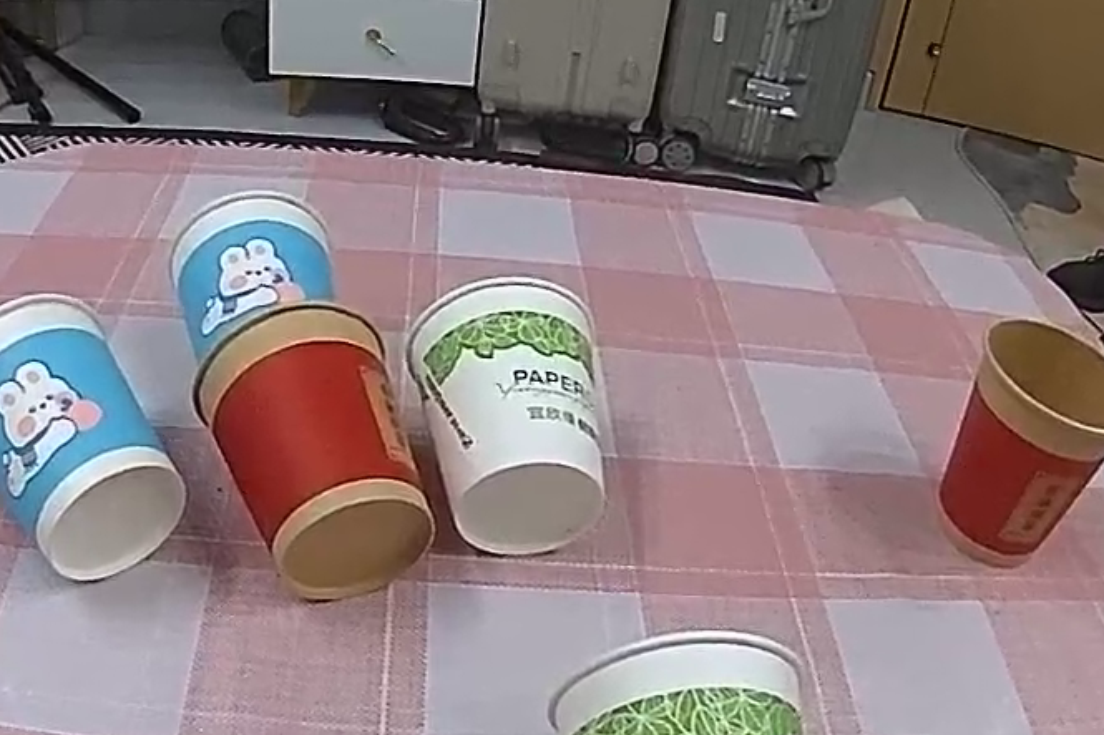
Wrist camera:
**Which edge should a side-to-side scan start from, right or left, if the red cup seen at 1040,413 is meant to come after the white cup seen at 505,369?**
Left.

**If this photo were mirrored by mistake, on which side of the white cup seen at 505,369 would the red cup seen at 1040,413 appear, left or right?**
Left.

